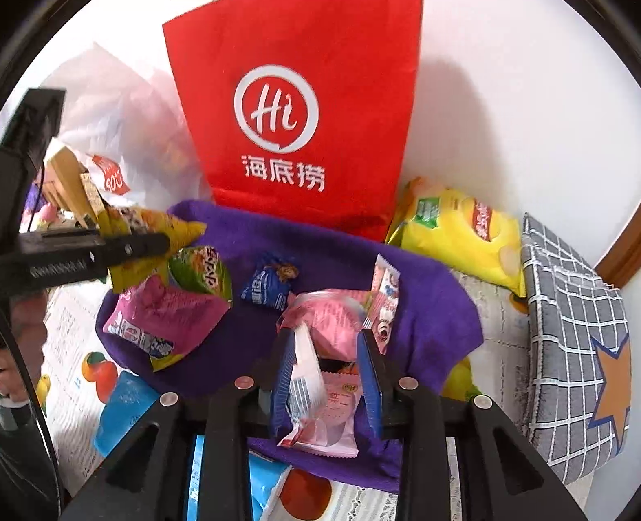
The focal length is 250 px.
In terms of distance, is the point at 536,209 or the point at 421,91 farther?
the point at 536,209

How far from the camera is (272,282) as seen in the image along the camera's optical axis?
0.780 ft

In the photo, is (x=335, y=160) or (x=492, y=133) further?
(x=492, y=133)

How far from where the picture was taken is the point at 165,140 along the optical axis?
0.825 feet

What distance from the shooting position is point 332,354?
167mm

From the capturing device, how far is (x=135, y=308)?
6.56 inches

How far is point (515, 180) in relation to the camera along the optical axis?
254 millimetres

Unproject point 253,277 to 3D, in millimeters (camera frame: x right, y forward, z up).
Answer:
(-67, 245, -17)

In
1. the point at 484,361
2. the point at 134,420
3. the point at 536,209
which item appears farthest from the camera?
the point at 536,209

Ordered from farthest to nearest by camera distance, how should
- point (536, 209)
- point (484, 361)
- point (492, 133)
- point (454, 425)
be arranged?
point (536, 209) > point (492, 133) > point (484, 361) > point (454, 425)

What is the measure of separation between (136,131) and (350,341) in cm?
33.1

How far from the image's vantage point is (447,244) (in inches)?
9.46

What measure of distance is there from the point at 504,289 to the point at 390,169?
20.6 centimetres

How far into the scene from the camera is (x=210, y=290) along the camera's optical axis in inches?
9.00

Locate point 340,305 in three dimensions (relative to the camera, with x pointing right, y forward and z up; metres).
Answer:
(0.015, 0.177, -0.032)

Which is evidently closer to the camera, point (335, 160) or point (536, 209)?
point (335, 160)

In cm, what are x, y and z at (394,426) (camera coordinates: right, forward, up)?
(2.2, 6.1, -4.9)

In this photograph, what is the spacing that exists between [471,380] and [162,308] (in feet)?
0.921

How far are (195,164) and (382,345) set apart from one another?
1.041 feet

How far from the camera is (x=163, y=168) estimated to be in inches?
10.40

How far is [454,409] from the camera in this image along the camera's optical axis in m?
0.063

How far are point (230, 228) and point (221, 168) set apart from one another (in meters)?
0.072

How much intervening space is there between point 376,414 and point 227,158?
0.868 ft
